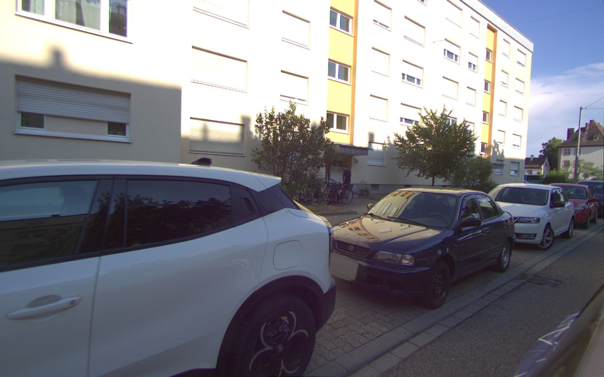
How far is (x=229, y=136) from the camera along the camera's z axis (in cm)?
1375

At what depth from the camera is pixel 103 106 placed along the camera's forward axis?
28.8ft

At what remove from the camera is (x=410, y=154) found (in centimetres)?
1713

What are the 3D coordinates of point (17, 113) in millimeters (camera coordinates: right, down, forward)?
(-6942, -1704, 7736)

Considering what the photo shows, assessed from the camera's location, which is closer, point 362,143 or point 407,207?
point 407,207

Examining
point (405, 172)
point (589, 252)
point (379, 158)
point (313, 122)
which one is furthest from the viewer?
point (405, 172)

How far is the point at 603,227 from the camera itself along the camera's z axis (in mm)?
10900

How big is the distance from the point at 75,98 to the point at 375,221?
857 centimetres

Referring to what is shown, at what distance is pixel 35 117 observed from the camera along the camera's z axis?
8.35m

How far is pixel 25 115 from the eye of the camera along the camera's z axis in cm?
820

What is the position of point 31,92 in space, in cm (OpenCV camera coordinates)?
(-670, -225, 787)

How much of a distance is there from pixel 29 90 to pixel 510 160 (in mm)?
36470

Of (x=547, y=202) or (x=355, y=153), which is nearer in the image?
(x=547, y=202)

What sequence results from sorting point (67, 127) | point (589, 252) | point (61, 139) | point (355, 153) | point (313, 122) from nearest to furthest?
point (589, 252), point (61, 139), point (67, 127), point (313, 122), point (355, 153)

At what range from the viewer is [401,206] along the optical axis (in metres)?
5.59

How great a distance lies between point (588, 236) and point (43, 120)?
15254 mm

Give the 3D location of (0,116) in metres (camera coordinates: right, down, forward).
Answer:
(-7.07, -1.57, 7.42)

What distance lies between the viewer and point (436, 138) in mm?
15754

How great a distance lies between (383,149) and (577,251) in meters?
13.4

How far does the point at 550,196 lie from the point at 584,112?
4134 centimetres

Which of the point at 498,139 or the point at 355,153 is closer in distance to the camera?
the point at 355,153

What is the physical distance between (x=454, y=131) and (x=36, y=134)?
17117 millimetres

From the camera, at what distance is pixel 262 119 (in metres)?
12.8
